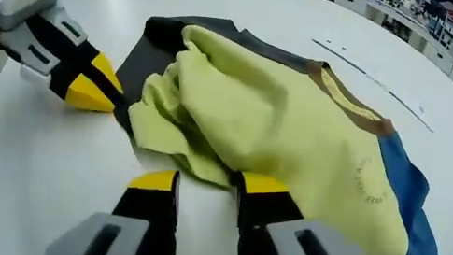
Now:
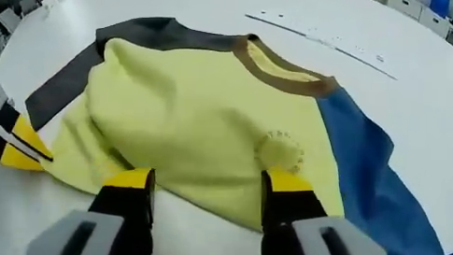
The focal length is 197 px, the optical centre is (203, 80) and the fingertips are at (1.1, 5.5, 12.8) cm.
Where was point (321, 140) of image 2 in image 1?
[383, 176]
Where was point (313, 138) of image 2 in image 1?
[378, 174]
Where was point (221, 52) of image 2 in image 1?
[298, 73]
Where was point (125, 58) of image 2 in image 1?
[211, 53]
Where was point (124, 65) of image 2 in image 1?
[210, 61]
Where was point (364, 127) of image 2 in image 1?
[410, 171]
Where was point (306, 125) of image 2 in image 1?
[373, 160]
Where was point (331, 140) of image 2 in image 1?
[388, 177]
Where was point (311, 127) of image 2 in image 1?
[376, 163]
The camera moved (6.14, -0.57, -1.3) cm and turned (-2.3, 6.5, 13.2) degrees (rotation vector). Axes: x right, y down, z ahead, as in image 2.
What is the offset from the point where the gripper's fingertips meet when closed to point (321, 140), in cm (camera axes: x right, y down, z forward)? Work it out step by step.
Same point in image 1: (383, 176)
Lens distortion: too large to triangulate
Depth by eye ≈ 13.4 cm
Right of the camera ≈ 9.6 cm
Down from the camera ≈ 4.9 cm
From the fingertips = (right, down, depth) - fingertips = (9.6, 4.9, 13.4) - (1.1, 5.5, 12.8) = (8.5, -0.6, 0.6) cm
Between the fingers? no
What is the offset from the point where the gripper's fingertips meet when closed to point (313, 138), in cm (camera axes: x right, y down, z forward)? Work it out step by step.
Same point in image 1: (378, 174)
Lens distortion: too large to triangulate
Depth by eye ≈ 13.7 cm
Right of the camera ≈ 8.9 cm
Down from the camera ≈ 4.7 cm
From the fingertips = (right, down, depth) - fingertips = (8.9, 4.7, 13.7) - (1.1, 5.5, 12.8) = (7.8, -0.8, 0.9) cm
Between the fingers? no
